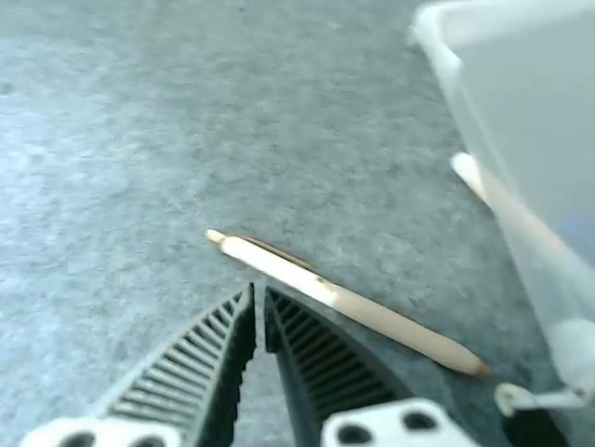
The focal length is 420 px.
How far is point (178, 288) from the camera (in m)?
0.200
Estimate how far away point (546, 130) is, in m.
0.199
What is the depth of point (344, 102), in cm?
22.9
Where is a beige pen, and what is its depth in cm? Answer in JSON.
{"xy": [344, 302], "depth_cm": 17.2}
